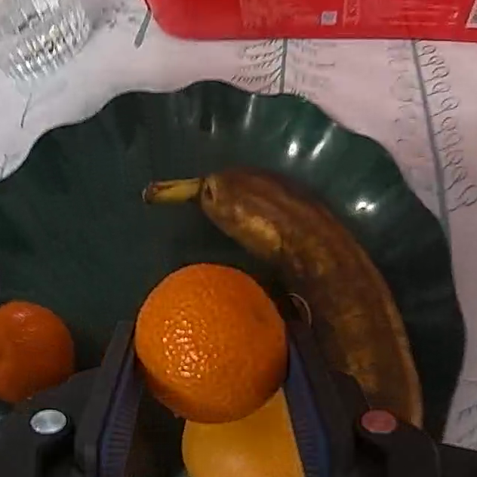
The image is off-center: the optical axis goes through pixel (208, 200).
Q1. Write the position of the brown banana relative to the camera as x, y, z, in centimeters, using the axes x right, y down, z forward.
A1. 2.9, 0.6, 18.1

